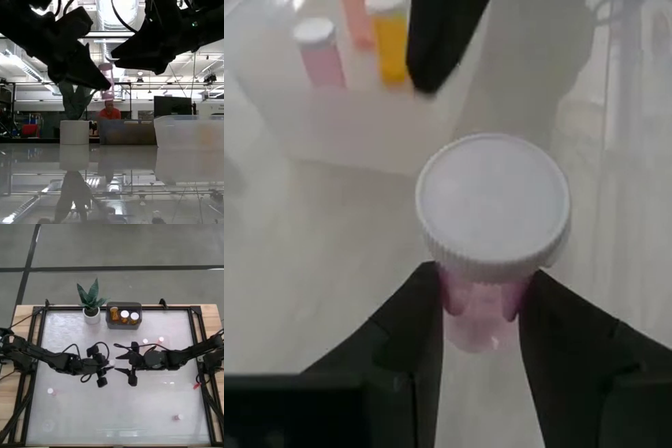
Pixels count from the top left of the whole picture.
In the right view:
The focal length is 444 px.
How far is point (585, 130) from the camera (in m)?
0.298
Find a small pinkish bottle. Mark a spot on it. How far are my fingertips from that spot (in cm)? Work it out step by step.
Where the fingertips would meet: at (481, 283), depth ≈ 11.0 cm
Small pinkish bottle: at (488, 235), depth ≈ 7.3 cm
Ahead = object depth − fingertip depth = 7.3 − 11.0 = -3.7 cm
Right of the fingertips ≈ -0.2 cm
Down from the fingertips ≈ -1.4 cm
Distance = √(ahead² + right² + down²) = √((-3.7)² + (-0.2)² + (-1.4)²) = 4.0 cm
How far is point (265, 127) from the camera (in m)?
0.312
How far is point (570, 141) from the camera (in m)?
0.292
